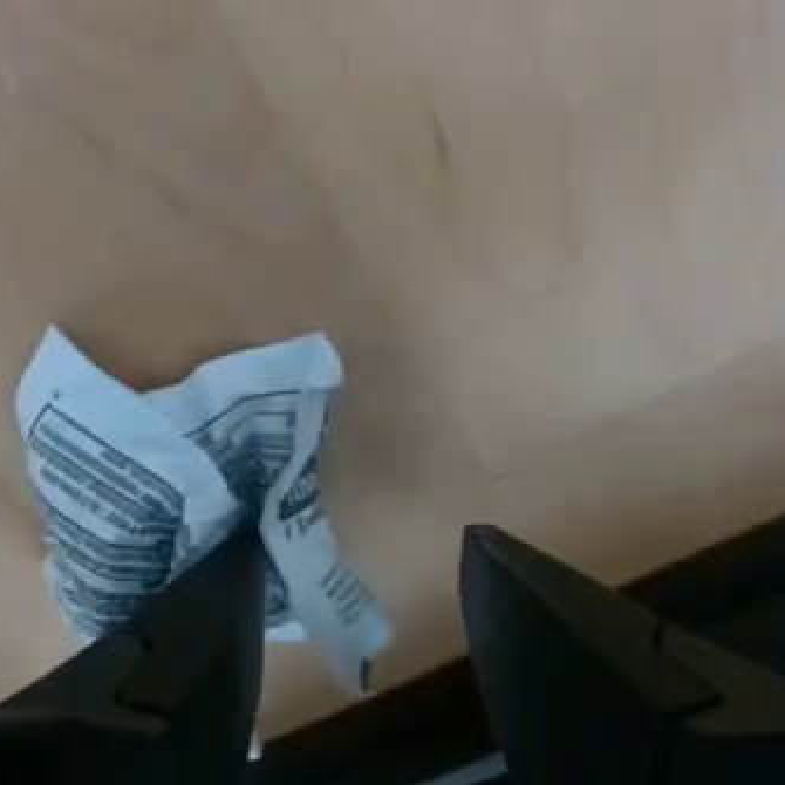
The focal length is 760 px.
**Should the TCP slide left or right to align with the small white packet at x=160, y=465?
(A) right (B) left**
B

